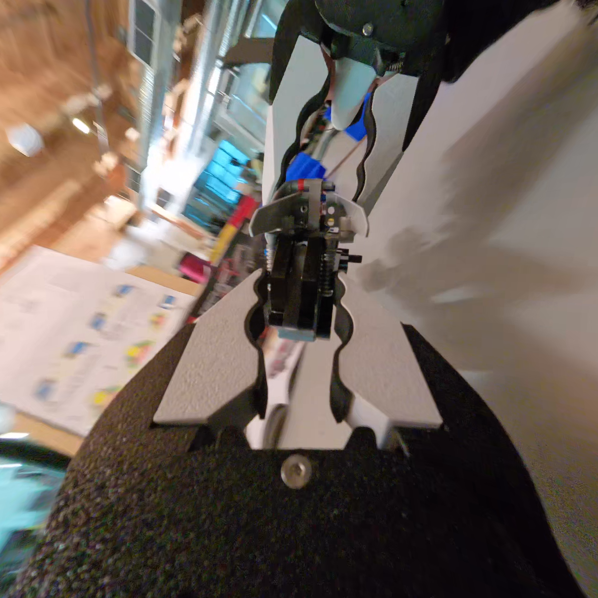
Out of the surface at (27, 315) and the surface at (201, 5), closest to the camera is the surface at (27, 315).
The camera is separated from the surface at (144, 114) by three hundred eighty-seven centimetres.
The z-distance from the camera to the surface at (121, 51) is three hundred fifty-one centimetres.
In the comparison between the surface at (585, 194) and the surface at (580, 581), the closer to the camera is the surface at (580, 581).
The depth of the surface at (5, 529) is two hundred seventy-two centimetres.
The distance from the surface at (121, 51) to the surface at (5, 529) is six hundred five centimetres.
